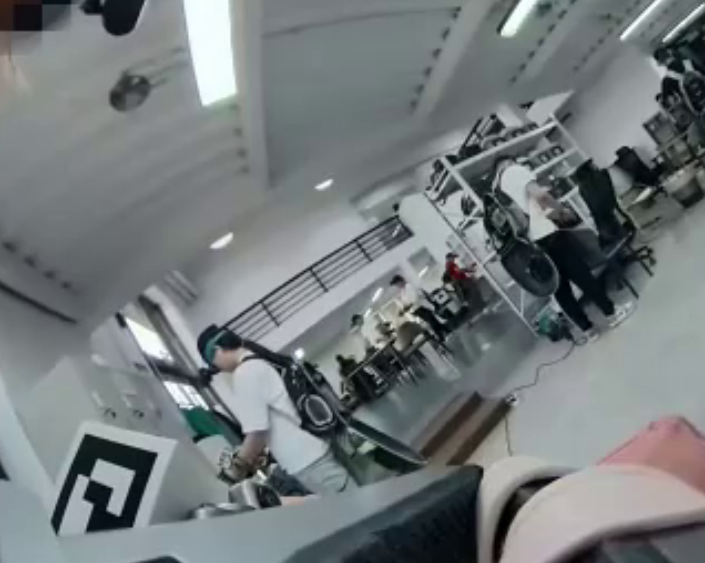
camera-to-pixel (626,41) distance (cm)	300
larger camera distance pixel (311,38) or pixel (249,198)	pixel (249,198)
pixel (468,29) depth (from camera) (cm)	269
distance pixel (249,198) to pixel (311,38) (cm)	150
estimated depth of pixel (524,420) (cm)	204
measured depth of pixel (568,304) (cm)	232
